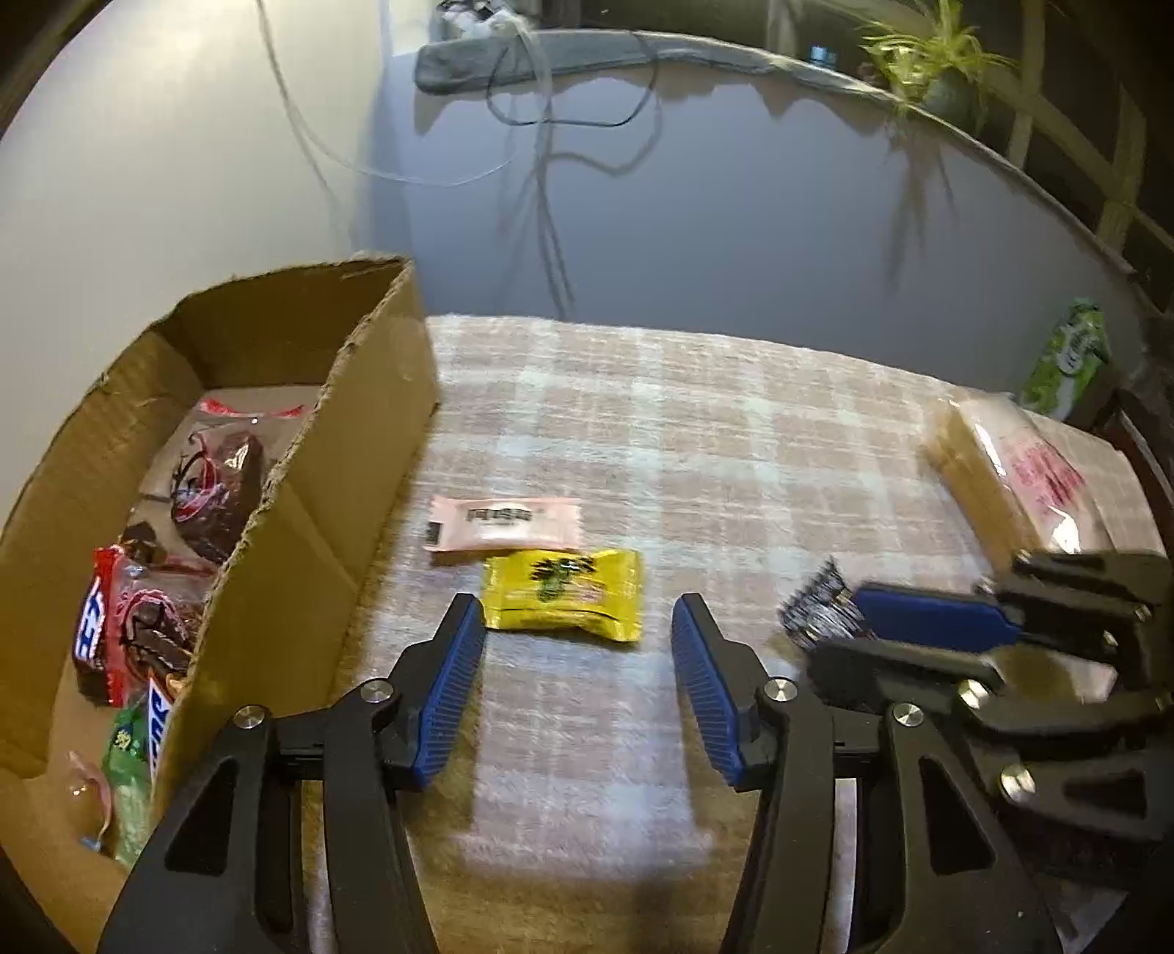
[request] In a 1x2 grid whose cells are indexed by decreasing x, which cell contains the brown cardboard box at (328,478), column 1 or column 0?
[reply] column 1
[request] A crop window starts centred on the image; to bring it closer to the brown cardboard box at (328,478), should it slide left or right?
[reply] left
